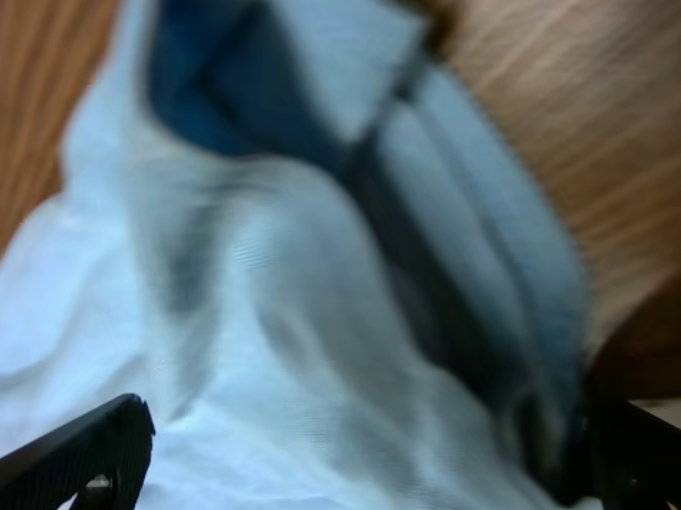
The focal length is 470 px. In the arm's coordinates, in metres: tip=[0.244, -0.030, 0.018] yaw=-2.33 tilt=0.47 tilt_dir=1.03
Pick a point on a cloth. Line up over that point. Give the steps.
Cloth: at (358, 210)
Where the gripper would land: (420, 335)
Gap right in the picture ≈ -0.015 m
Gap up in the picture ≈ 0.033 m
Picture right, in the arm's axes = (cos(yaw), sin(yaw)) = (cos(-2.33), sin(-2.33)) = (-0.688, -0.725)
Picture up, in the arm's axes = (-sin(yaw), cos(yaw)) = (0.725, -0.688)
Move = gap right × picture right + gap up × picture up = -0.015 × (-0.688, -0.725) + 0.033 × (0.725, -0.688) = (0.034, -0.012) m
Target = tip + move = (0.244, -0.030) + (0.034, -0.012) = (0.278, -0.042) m
Length of the move = √(0.034² + (-0.012)²) = 0.036 m
Already lined up (within 0.02 m)? 0.036 ≥ 0.02, so no
